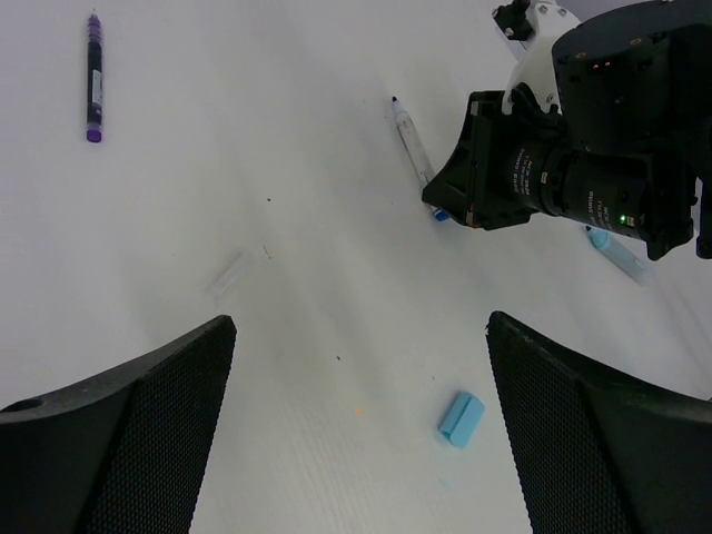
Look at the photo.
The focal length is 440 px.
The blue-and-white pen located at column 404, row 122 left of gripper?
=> no
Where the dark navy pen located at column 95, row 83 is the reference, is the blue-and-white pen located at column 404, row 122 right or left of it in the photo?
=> right
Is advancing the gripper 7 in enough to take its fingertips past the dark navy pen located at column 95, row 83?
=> no
